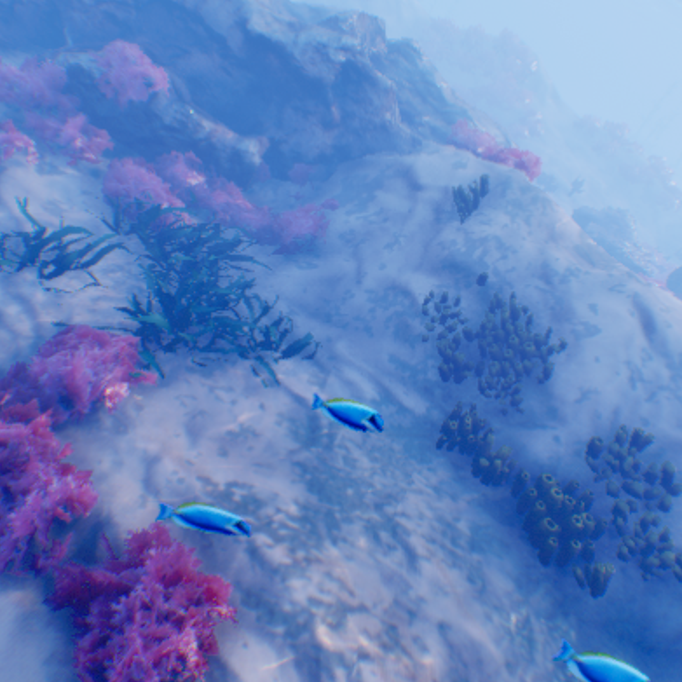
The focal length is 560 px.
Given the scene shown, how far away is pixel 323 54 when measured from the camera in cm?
1207

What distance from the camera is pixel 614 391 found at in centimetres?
931

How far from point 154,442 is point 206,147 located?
689 cm

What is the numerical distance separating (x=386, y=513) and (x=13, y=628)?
3956 millimetres

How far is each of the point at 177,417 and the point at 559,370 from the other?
6330 mm

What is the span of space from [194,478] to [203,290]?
3.74 metres

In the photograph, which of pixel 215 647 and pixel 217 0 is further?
pixel 217 0

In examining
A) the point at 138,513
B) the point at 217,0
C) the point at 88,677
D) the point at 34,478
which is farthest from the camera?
the point at 217,0

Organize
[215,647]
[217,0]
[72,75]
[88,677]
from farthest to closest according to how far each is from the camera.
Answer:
[217,0] > [72,75] > [215,647] > [88,677]

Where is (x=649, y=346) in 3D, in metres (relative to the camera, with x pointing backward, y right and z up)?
(-9.60, 5.58, -0.07)

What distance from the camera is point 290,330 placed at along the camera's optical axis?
34.2 feet

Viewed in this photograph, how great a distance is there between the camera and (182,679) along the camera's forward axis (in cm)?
501

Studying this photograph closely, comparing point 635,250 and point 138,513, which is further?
point 635,250

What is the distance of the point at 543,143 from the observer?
28.0m

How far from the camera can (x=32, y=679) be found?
498 cm

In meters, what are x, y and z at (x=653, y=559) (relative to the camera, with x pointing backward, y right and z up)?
(-7.42, 4.15, -2.83)

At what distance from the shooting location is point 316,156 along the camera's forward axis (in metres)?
13.0

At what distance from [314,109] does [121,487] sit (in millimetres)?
9422

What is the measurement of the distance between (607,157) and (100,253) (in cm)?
2906

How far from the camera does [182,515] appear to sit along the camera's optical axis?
16.2 ft

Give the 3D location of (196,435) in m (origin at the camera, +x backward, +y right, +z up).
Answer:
(-7.83, -1.84, -1.16)

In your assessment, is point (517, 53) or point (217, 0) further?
point (517, 53)

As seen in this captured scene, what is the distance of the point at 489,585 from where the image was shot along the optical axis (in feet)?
23.0
